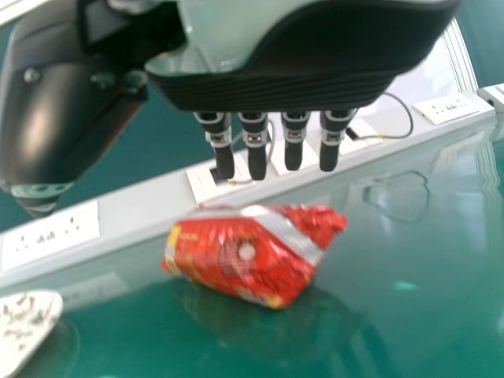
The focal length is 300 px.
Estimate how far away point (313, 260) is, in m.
0.150
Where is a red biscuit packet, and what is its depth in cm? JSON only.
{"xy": [256, 253], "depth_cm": 14.1}
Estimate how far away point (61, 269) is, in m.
0.418
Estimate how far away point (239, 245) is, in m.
0.144
